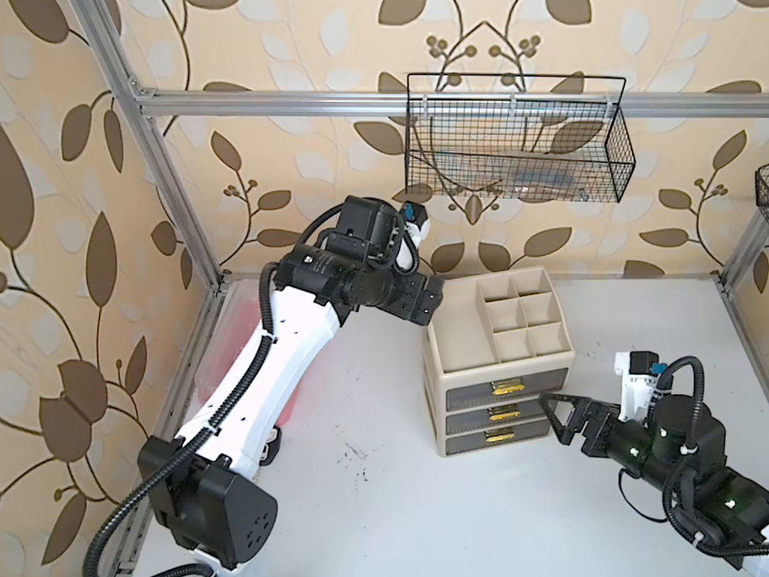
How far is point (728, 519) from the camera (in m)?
0.547
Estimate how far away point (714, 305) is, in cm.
119.9
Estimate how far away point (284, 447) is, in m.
0.977
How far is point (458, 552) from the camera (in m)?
0.849
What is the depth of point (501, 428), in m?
0.892
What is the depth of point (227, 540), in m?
0.467
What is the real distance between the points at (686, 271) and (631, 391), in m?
0.705
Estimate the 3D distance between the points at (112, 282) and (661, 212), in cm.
105.4
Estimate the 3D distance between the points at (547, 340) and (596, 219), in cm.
45.2
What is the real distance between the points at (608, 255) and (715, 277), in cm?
26.6
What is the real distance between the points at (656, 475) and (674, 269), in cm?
76.3
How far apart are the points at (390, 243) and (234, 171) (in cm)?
59.8
